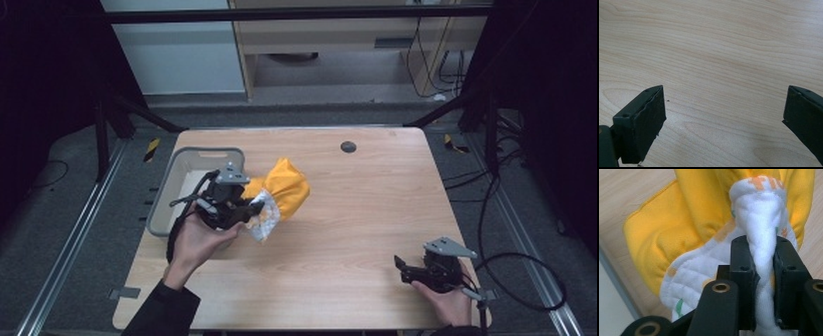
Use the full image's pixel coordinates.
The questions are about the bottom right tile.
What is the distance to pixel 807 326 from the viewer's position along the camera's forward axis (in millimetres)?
71

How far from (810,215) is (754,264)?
279 millimetres

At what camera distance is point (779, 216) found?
93 mm

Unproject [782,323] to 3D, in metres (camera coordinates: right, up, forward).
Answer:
(0.027, -0.027, 0.082)

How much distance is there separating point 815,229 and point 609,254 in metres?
0.288

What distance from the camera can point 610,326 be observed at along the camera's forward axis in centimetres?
29.0

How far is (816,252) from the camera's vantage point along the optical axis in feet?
0.979

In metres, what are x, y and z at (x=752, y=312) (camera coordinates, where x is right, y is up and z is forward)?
(0.016, -0.023, 0.083)

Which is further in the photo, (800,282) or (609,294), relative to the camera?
(609,294)

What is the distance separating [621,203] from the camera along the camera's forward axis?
14.30 inches

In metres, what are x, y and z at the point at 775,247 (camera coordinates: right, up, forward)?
(0.028, 0.002, 0.091)

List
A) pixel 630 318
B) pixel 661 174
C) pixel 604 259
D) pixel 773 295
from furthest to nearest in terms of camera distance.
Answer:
pixel 661 174 > pixel 630 318 > pixel 604 259 > pixel 773 295

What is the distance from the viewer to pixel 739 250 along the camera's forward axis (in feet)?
0.302

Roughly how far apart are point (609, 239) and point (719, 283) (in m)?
0.307

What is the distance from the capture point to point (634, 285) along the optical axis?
306mm

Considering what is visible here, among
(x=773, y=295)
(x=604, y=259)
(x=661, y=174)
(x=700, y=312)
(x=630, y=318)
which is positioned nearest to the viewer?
(x=700, y=312)

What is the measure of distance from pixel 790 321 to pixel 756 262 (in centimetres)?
2.6

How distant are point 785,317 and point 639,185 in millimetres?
356

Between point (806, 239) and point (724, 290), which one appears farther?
point (806, 239)

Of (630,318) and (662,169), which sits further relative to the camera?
(662,169)

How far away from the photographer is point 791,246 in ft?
0.295

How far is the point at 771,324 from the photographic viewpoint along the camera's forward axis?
0.084 m

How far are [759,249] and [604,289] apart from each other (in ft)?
0.908
